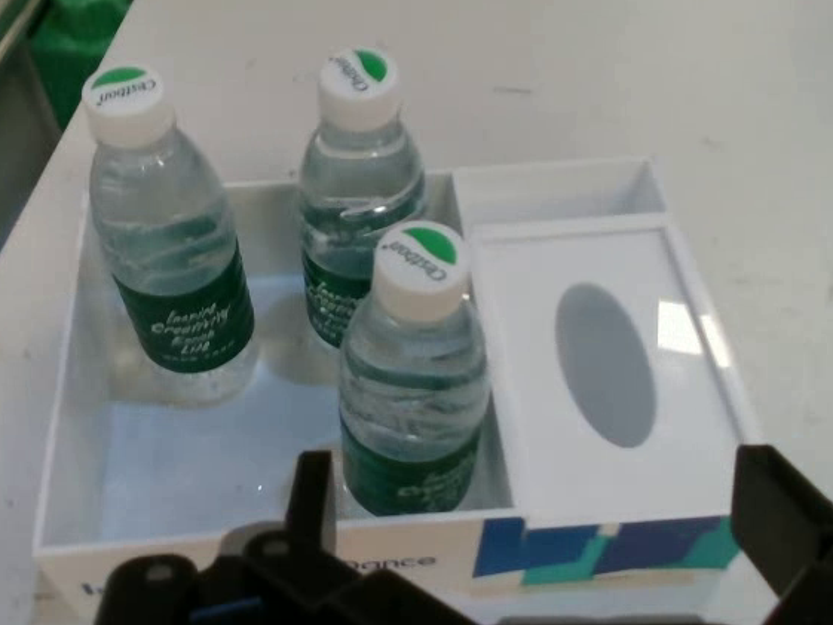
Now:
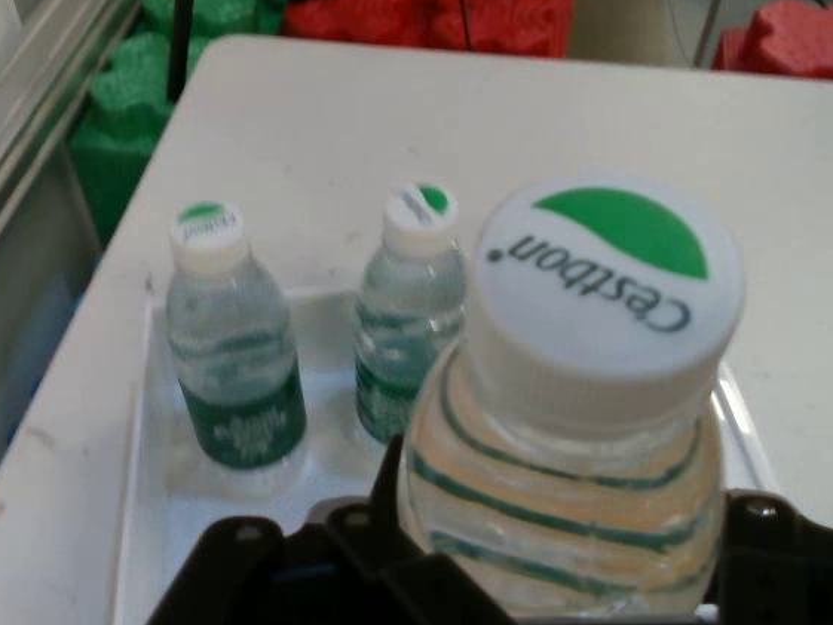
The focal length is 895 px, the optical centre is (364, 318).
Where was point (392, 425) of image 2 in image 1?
[341, 326]
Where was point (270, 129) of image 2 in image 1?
[234, 24]
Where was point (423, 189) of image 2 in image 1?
[362, 55]
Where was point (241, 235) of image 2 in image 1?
[161, 100]
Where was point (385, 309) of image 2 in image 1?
[327, 196]
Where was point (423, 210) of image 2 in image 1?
[359, 75]
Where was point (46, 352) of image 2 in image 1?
hidden
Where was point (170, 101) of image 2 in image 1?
out of view
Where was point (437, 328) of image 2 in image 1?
[383, 214]
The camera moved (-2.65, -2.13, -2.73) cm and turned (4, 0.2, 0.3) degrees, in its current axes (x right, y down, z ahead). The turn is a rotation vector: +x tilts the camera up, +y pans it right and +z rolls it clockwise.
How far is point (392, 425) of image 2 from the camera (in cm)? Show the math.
In image 1: (341, 326)
Lens distortion: small
Corrected for the turn = (341, 326) rotated by (-4, -0.2, -0.3) degrees = (338, 389)
Shift in x = 338 − 392 = -54 px
Pixels from centre = 338 − 364 = -26 px
Depth = (focal length × move right − pixels from centre × move ahead) ÷ shift = (895 × (-2.65) − (-26) × (-2.73)) ÷ (-54) = (-2371.75 − 70.98) ÷ (-54) = -2442.73 ÷ (-54) = 45.2 cm
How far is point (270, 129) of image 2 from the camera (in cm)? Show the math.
In image 1: (234, 24)
Lens distortion: small
Corrected for the turn = (234, 24) rotated by (-4, -0.2, -0.3) degrees = (232, 92)
Shift in x = 232 − 270 = -38 px
Pixels from centre = 232 − 364 = -132 px
Depth = (focal length × move right − pixels from centre × move ahead) ÷ shift = (895 × (-2.65) − (-132) × (-2.73)) ÷ (-38) = (-2371.75 − 360.36) ÷ (-38) = -2732.11 ÷ (-38) = 71.9 cm
